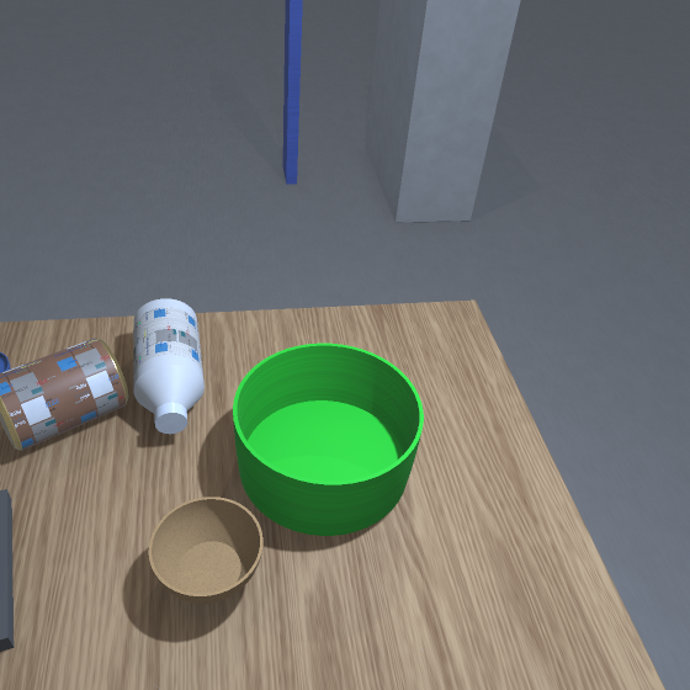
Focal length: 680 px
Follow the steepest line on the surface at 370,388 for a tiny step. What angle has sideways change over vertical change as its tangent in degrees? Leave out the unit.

2

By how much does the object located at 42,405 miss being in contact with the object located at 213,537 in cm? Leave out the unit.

14.9

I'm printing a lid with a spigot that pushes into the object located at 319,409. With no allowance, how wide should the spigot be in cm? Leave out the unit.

16.4

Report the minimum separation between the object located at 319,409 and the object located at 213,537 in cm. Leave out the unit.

2.5

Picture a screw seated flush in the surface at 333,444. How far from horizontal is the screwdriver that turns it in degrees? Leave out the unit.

90

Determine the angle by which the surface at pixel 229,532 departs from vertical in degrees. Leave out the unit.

32

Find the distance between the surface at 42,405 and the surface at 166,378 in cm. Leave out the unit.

11.2

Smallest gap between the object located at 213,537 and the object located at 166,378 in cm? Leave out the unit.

9.8

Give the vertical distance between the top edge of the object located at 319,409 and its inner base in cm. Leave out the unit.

7.6

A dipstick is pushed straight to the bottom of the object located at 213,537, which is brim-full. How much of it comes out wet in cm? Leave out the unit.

3.8

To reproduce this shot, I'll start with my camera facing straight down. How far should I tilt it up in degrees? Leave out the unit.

48

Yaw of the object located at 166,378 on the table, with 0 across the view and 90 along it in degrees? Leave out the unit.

77

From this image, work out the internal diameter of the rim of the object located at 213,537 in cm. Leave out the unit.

8.4

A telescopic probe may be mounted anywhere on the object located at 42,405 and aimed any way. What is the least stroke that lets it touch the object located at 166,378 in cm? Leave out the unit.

0.5

